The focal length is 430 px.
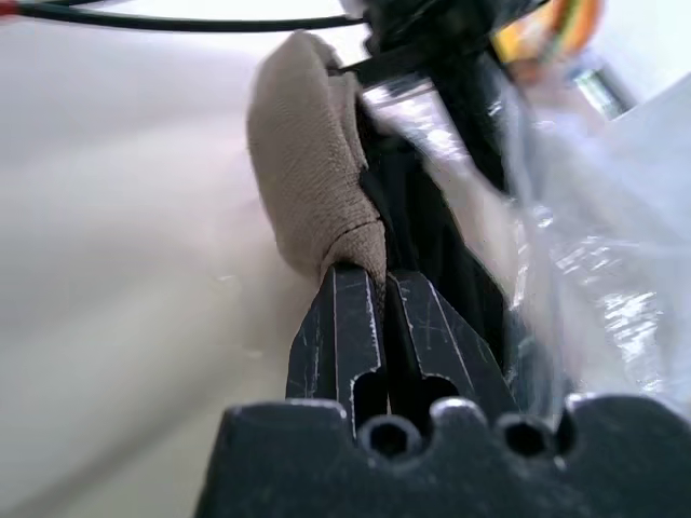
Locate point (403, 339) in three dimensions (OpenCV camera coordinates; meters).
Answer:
(0.010, 0.013, 0.069)

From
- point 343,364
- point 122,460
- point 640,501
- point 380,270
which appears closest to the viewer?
point 640,501

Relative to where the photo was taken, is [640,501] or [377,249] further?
[377,249]

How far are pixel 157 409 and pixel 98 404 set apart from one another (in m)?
0.020

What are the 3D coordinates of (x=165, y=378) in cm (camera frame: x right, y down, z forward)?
(-6.9, 4.8, 16.9)

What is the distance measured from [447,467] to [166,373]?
15.0 cm

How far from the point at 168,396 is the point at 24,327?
5.8 cm

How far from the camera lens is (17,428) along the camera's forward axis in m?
0.142

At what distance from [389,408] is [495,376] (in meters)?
0.019

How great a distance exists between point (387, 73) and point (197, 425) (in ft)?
0.539

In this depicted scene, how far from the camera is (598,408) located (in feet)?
0.160

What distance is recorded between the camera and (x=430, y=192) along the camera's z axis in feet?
0.443

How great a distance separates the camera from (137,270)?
181 millimetres

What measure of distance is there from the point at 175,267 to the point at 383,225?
0.124 metres

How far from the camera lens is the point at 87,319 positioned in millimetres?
165

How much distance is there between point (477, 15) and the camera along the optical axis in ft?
0.549

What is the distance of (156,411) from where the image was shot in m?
0.162

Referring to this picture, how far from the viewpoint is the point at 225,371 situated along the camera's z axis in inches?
7.06

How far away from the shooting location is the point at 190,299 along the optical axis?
0.185m

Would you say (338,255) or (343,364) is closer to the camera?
(343,364)

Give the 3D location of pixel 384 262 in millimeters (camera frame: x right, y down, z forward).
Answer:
(10, 1, 91)

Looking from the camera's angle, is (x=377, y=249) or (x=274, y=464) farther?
(x=377, y=249)

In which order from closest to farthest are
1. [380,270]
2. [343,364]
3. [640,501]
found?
[640,501], [343,364], [380,270]
